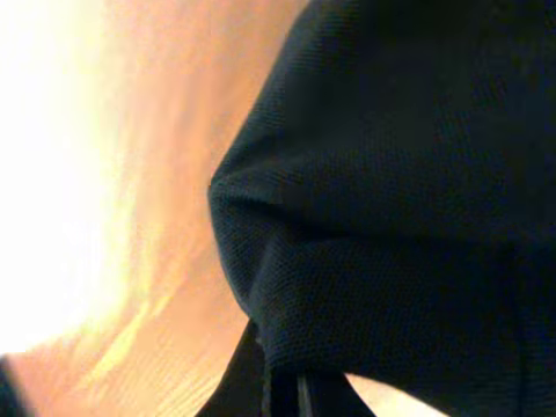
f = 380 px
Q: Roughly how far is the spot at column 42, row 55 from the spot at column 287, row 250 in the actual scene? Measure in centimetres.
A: 21.7 cm
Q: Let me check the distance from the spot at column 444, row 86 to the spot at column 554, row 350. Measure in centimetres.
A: 7.6 cm
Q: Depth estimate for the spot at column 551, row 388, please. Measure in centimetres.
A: 9.6 cm
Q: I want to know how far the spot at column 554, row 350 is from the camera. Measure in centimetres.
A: 9.7 cm
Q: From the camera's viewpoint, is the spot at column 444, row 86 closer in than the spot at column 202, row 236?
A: yes
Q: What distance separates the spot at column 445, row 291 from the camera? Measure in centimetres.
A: 10.4 cm
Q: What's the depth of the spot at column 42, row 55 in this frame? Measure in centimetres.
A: 23.1 cm
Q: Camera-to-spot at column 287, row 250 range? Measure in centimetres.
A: 11.3 cm
